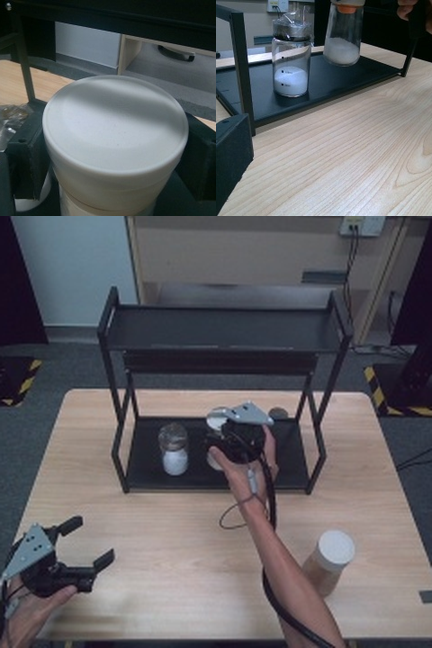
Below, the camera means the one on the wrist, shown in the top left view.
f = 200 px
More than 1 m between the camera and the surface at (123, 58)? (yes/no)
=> Yes
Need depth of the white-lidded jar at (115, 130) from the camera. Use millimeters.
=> Approximately 74 mm.
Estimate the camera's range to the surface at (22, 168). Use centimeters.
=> Somewhere near 7.1 cm.
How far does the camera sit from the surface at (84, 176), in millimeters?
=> The depth is 63 mm.
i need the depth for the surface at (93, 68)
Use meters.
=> Close to 1.841 m.
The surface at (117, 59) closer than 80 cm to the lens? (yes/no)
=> No
